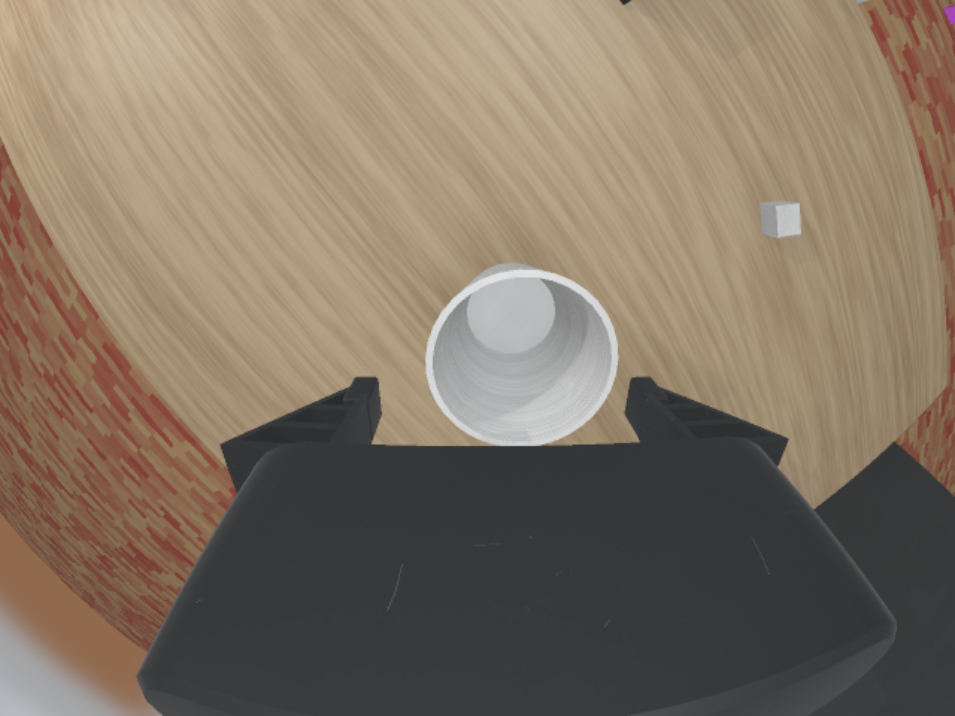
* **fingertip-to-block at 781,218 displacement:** Right: 7 inches / up: 3 inches / forward: 3 inches.
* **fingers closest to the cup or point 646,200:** The cup.
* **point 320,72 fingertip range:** 8 inches.
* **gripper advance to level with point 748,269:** 4 inches.
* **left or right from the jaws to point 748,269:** Right.
